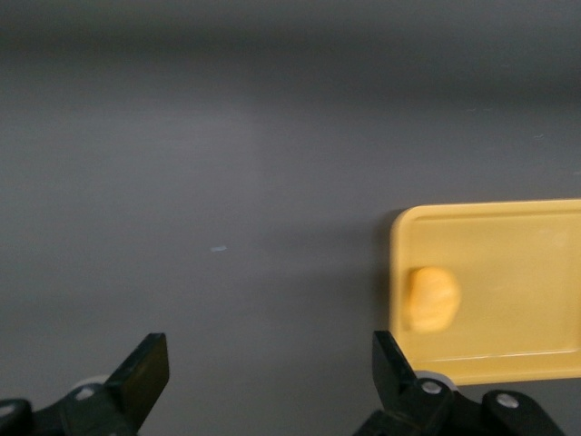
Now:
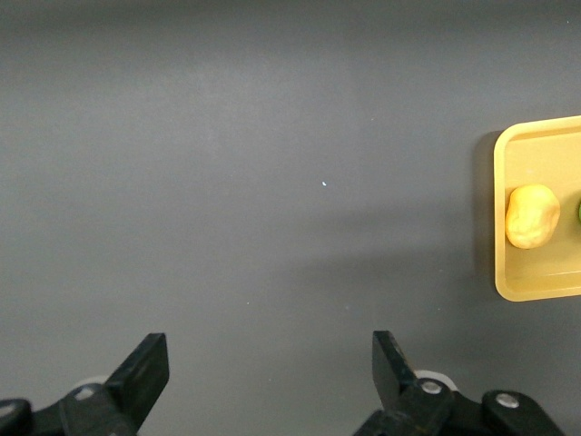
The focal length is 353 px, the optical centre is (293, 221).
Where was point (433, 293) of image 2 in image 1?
[333, 370]
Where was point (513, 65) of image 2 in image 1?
[421, 145]
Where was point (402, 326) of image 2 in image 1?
[299, 403]
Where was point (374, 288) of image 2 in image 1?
[271, 361]
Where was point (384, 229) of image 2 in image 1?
[284, 299]
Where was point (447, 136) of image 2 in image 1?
[353, 209]
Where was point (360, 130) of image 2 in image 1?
[264, 195]
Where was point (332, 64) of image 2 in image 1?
[238, 124]
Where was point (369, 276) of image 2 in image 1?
[266, 348]
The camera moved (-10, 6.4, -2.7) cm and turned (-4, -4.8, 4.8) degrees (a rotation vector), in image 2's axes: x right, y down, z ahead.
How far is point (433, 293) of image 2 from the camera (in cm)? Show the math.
Same point in image 1: (333, 370)
Lens distortion: small
Corrected for the turn = (333, 370) rotated by (4, 4.8, -4.8) degrees = (373, 339)
Shift in x = 373 - 433 = -60 px
Pixels from centre = 373 - 293 = 80 px
Depth = (focal length × move right - pixels from centre × move ahead) / shift = (353 × (-10) - 80 × (-2.7)) / (-60) = (-3530 - (-216)) / (-60) = -3314 / (-60) = 55.2 cm
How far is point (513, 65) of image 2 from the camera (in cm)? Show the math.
Same point in image 1: (421, 145)
Lens distortion: small
Corrected for the turn = (421, 145) rotated by (4, 4.8, -4.8) degrees = (450, 103)
Shift in x = 450 - 513 = -63 px
Pixels from centre = 450 - 293 = 157 px
Depth = (focal length × move right - pixels from centre × move ahead) / shift = (353 × (-10) - 157 × (-2.7)) / (-63) = (-3530 - (-423.9)) / (-63) = -3106.1 / (-63) = 49.3 cm
